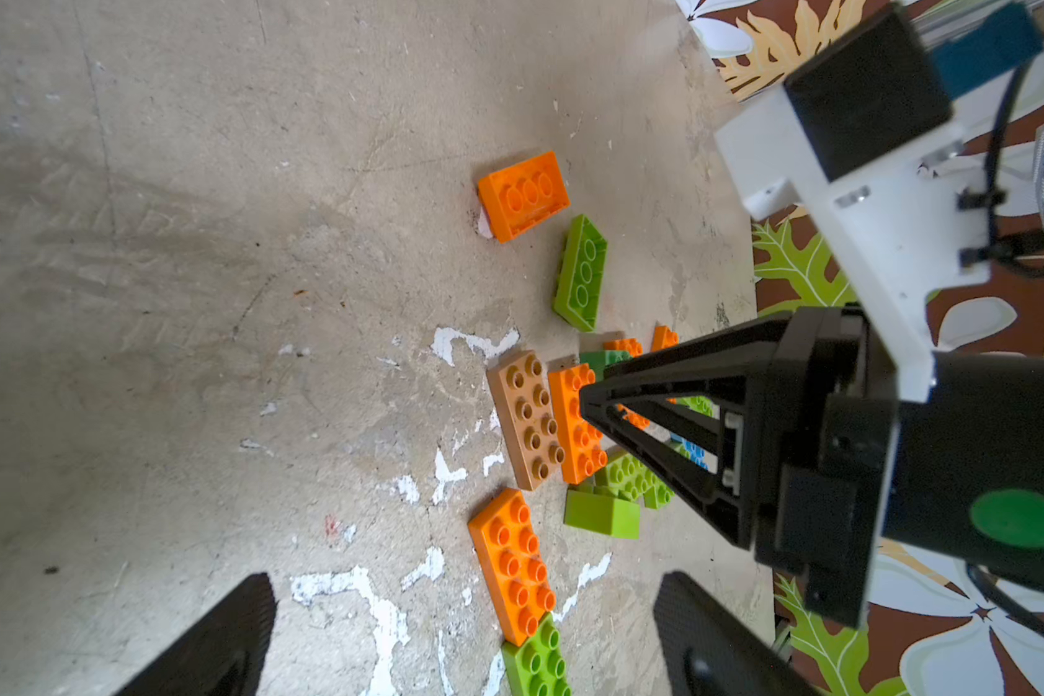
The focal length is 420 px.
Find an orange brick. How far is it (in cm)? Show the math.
Location: (515, 578)
Edge pixels: (493, 501), (535, 630)
Apparent span = sqrt((535 - 493)^2 + (630 - 501)^2) = 136 px
Actual span: about 6.6 cm
Distance from the camera = focal length * actual span / apparent span = 420 * 6.6 / 136 = 20.4 cm
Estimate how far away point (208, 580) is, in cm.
12.7
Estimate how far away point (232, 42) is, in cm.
14.2
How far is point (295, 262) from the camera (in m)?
0.152
